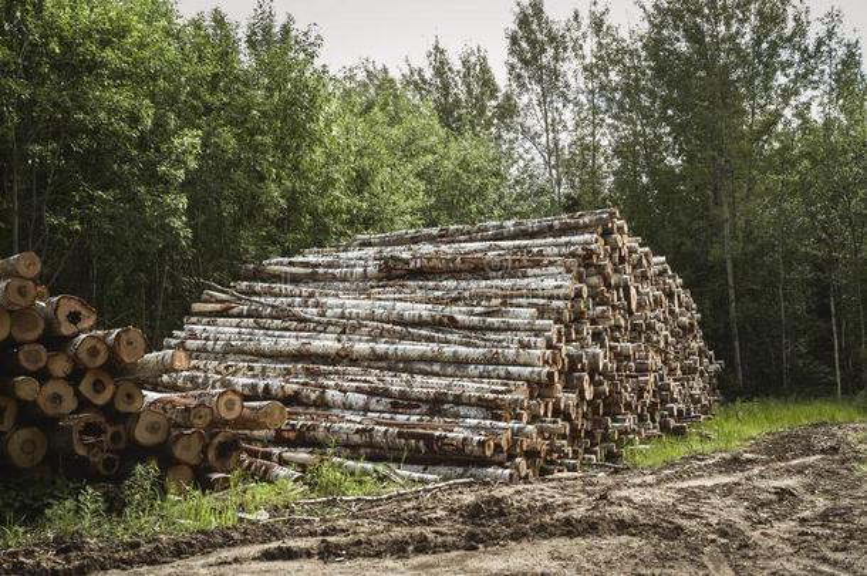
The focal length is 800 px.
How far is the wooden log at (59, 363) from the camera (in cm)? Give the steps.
Edges: (44, 367), (74, 367)
True size: about 27.9 cm
Apparent size = 74 - 44 = 30 px
Distance = focal length * true size / apparent size = 800 * 27.9 / 30 = 744.0 cm
